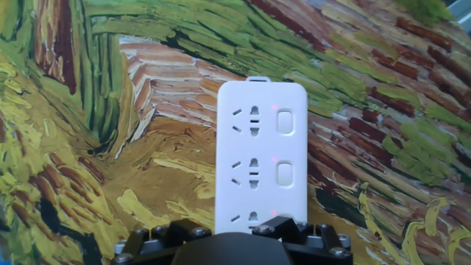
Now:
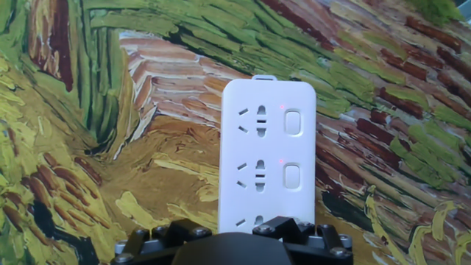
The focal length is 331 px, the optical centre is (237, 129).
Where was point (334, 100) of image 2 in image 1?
[326, 100]
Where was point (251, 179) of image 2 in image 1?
[245, 177]
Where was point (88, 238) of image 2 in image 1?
[92, 234]
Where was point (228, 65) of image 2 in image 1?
[223, 67]
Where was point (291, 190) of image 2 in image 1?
[283, 187]
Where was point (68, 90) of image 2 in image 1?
[72, 93]
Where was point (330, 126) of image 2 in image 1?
[322, 125]
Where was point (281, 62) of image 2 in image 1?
[274, 63]
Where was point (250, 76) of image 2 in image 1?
[244, 77]
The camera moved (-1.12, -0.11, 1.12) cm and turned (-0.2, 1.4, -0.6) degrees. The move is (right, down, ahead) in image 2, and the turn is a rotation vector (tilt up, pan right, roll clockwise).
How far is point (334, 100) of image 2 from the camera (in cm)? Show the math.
Same point in image 1: (326, 100)
Lens distortion: small
With the camera's turn undone = (326, 100) rotated by (0.2, -1.4, 0.6) degrees = (318, 100)
Parallax in x = 318 - 334 = -16 px
Pixels from centre = 318 - 237 = 81 px
Depth = (focal length * move right - pixels from centre * move ahead) / parallax = (331 * (-1.12) - 81 * 1.12) / (-16) = (-370.72 - 90.72) / (-16) = -461.44 / (-16) = 28.8 cm
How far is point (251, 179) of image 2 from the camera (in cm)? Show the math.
Same point in image 1: (245, 177)
Lens distortion: small
With the camera's turn undone = (245, 177) rotated by (0.2, -1.4, 0.6) degrees = (236, 176)
Parallax in x = 236 - 251 = -15 px
Pixels from centre = 236 - 237 = -1 px
Depth = (focal length * move right - pixels from centre * move ahead) / parallax = (331 * (-1.12) - (-1) * 1.12) / (-15) = (-370.72 - (-1.12)) / (-15) = -369.6 / (-15) = 24.6 cm
